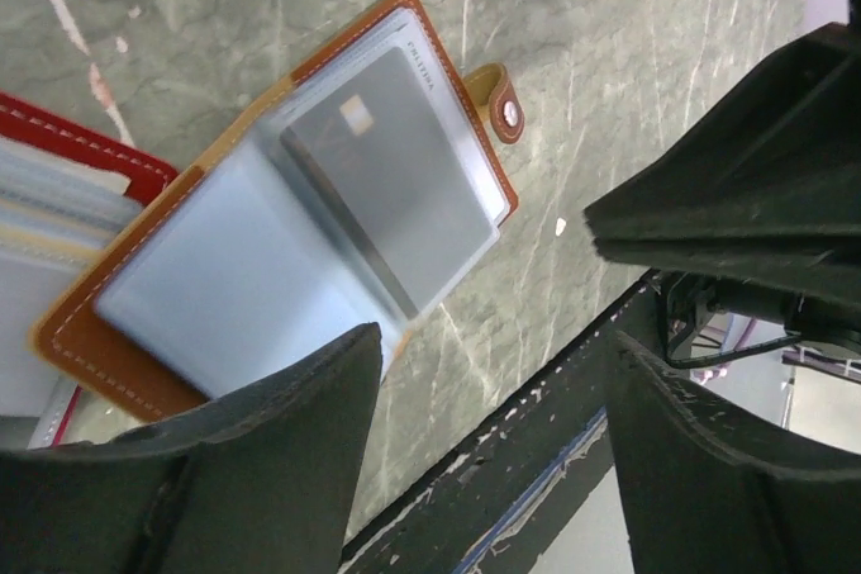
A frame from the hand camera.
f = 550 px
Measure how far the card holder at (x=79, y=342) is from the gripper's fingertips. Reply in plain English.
Looks like 94 millimeters.
